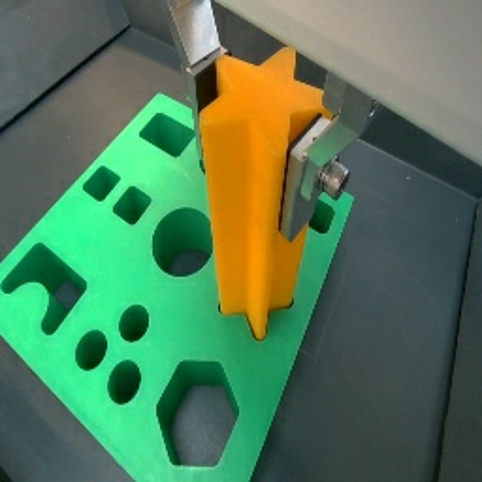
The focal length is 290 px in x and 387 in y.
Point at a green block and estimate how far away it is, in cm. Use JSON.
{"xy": [96, 300], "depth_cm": 22.7}
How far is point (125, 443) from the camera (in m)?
0.185
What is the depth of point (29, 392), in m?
0.244
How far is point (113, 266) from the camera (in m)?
0.240
